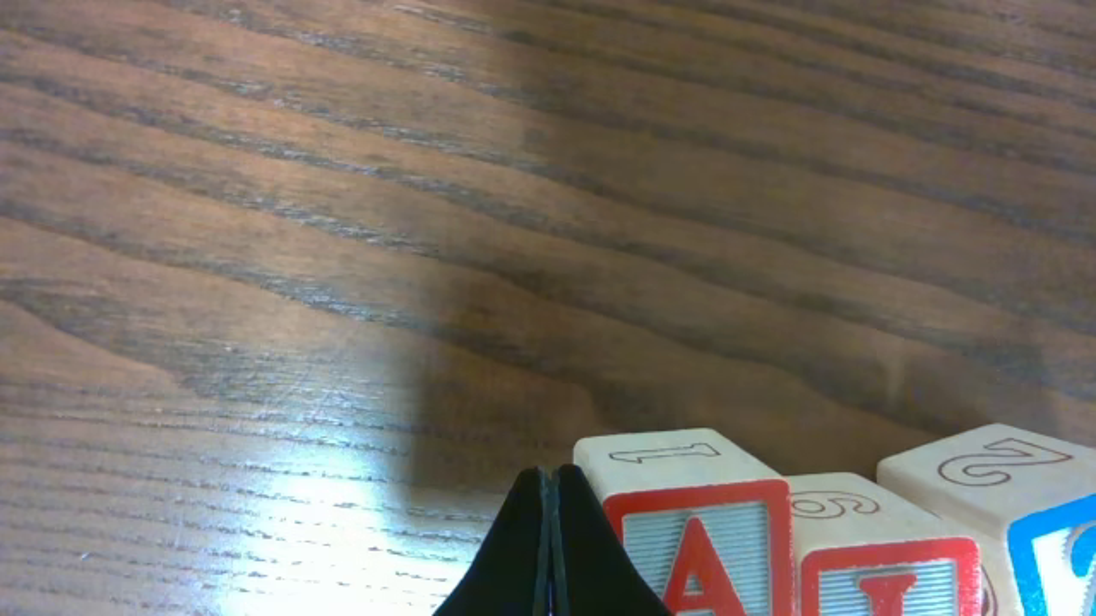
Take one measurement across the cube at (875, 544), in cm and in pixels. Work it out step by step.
True size ≈ 2.9 cm
Endpoints: (795, 544), (976, 544)
Size in the image = 976 - 795 = 181 px
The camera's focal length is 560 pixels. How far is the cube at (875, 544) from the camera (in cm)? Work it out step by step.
Depth = focal length × true size / size in the image = 560 × 2.9 / 181 = 9.0 cm
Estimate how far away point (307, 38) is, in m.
0.10
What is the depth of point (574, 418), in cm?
11.1
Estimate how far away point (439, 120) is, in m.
0.11
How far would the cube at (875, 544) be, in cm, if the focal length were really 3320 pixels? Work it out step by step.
Depth = focal length × true size / size in the image = 3320 × 2.9 / 181 = 53.2 cm
